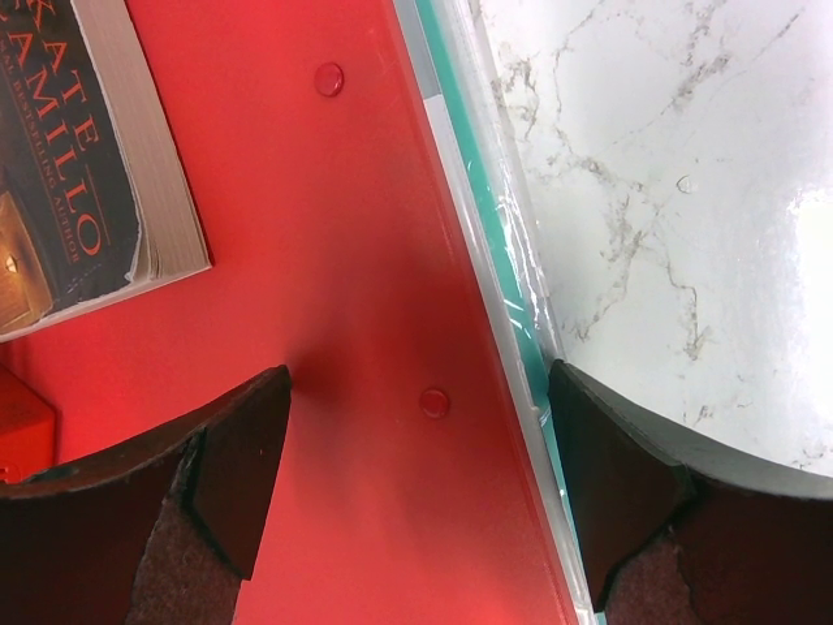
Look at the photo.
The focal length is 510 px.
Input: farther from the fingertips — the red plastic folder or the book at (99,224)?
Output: The book.
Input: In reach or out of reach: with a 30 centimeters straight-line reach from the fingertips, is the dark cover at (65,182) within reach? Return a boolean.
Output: True
